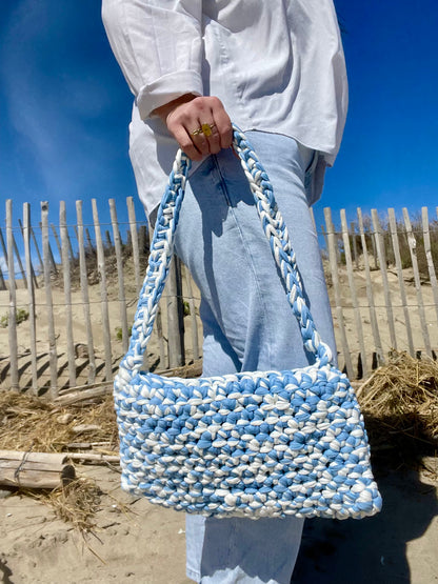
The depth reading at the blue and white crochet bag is 0.73 m.
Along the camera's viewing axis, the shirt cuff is 0.77 m out.
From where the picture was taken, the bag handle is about 0.80 m away.
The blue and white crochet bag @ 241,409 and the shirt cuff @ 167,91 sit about 0.42 m from each other.
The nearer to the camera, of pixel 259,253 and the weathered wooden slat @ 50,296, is pixel 259,253.
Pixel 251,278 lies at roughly 0.81 m from the camera.
